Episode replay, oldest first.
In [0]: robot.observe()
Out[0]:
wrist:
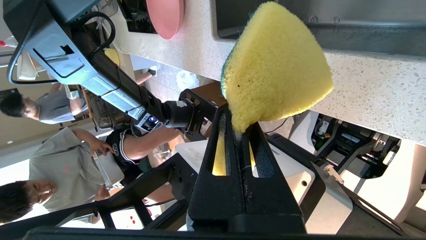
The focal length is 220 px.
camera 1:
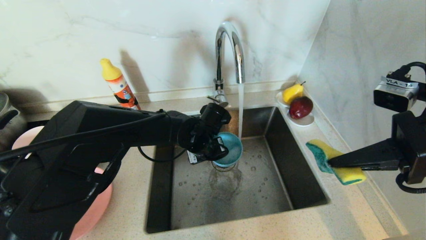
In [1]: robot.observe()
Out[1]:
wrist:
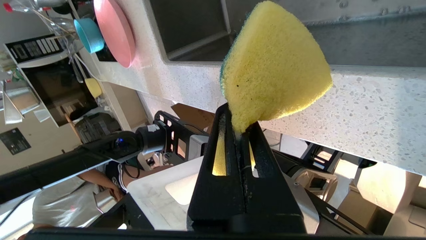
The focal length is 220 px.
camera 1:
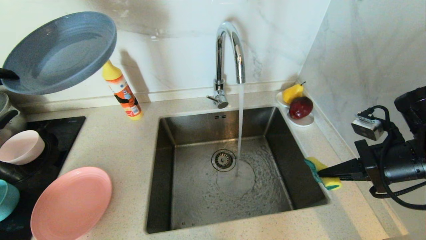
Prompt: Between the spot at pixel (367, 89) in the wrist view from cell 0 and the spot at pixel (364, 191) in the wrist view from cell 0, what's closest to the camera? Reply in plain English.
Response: The spot at pixel (367, 89) in the wrist view from cell 0.

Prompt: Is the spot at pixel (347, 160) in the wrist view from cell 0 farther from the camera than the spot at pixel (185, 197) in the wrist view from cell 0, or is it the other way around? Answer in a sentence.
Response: The spot at pixel (347, 160) in the wrist view from cell 0 is further.

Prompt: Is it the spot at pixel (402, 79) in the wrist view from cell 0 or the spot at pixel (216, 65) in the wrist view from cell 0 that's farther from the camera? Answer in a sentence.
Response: That would be the spot at pixel (216, 65) in the wrist view from cell 0.

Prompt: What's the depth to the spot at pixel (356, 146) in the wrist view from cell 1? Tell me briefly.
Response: Approximately 24.2 cm.

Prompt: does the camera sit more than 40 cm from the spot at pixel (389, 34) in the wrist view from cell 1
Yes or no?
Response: no

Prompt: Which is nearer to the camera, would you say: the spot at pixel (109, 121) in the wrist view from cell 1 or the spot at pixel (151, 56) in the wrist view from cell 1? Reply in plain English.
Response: Closer: the spot at pixel (151, 56) in the wrist view from cell 1

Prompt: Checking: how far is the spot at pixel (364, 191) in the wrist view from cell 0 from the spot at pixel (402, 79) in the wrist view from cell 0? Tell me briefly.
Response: About 94.3 cm apart.

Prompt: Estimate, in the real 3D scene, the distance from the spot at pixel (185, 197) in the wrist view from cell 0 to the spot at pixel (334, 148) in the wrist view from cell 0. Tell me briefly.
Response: roughly 88.7 cm

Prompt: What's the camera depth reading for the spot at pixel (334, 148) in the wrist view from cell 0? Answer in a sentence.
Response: It's 97.2 cm away.

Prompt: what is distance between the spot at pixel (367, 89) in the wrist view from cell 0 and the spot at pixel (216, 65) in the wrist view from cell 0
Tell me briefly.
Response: approx 33.4 cm

